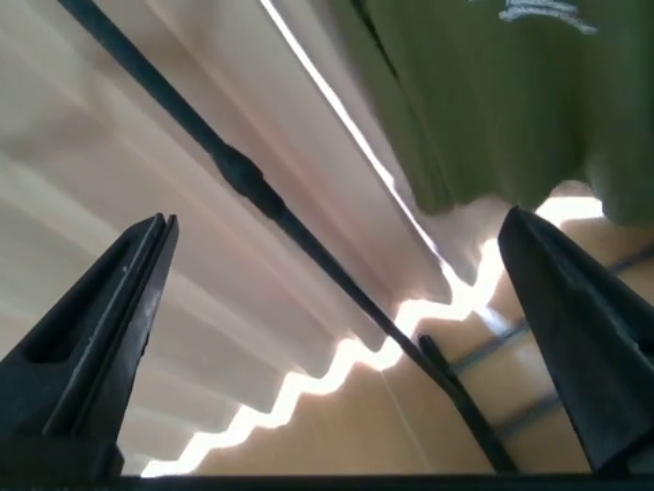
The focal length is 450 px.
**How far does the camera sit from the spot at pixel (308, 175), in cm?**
It's roughly 82 centimetres from the lens.

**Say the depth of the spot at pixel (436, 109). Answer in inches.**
I'd say 24 inches.

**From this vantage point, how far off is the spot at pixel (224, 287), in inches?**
I'd estimate 36 inches.

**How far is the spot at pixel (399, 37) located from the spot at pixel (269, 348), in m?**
Roughly 0.81 metres in a straight line.

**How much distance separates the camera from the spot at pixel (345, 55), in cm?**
Close to 63 centimetres.

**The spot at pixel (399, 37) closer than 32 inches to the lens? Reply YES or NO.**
YES

